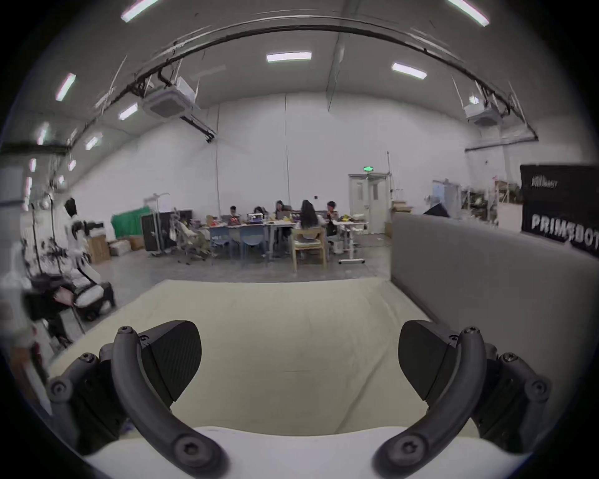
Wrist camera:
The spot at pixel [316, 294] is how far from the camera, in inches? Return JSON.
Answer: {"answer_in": 44.9}
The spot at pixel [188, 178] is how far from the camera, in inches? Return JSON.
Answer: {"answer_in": 230.2}
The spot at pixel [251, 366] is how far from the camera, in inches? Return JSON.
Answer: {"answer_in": 22.0}
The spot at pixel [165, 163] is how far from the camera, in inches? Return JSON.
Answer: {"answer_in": 225.0}
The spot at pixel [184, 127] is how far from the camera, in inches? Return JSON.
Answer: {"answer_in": 213.4}
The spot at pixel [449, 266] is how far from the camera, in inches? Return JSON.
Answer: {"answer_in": 23.5}
